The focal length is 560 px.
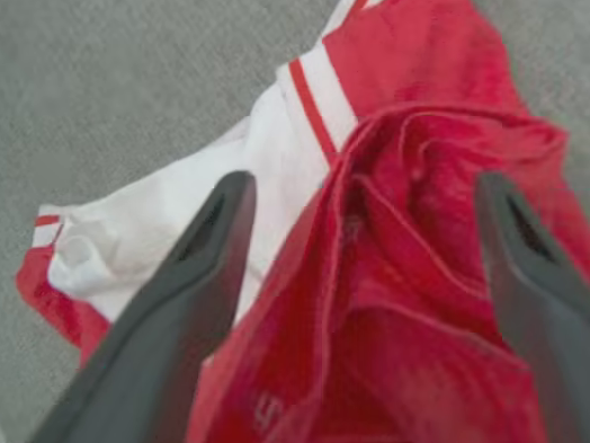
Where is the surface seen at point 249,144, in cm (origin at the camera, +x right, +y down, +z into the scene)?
(-1.3, -2.3, 16.0)

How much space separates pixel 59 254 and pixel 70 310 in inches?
1.07

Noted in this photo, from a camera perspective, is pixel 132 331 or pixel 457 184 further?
pixel 457 184

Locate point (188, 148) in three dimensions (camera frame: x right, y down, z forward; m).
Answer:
(-0.036, -0.026, 0.190)

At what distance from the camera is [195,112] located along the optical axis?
0.625ft

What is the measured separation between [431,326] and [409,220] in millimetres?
26

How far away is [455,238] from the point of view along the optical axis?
0.140 meters

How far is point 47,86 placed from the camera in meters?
0.216

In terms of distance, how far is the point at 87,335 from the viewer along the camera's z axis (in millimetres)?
183

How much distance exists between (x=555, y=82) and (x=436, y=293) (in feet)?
0.242

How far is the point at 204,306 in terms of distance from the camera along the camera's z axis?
0.085m

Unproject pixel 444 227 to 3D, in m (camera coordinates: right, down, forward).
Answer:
(0.039, 0.001, 0.142)

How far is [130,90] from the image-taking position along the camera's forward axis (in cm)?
20.1

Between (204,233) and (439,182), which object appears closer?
(204,233)

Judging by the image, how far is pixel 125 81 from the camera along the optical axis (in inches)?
7.96

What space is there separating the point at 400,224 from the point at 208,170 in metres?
0.063

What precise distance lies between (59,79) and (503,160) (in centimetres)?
16.8

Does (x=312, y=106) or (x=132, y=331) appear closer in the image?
(x=132, y=331)

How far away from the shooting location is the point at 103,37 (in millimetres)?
207

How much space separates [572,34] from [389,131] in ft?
0.226

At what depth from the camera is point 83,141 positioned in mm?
208

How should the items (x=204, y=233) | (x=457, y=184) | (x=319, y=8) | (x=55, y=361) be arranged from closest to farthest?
1. (x=204, y=233)
2. (x=457, y=184)
3. (x=319, y=8)
4. (x=55, y=361)

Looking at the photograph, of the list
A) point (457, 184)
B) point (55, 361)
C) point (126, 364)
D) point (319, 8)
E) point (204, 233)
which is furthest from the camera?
point (55, 361)
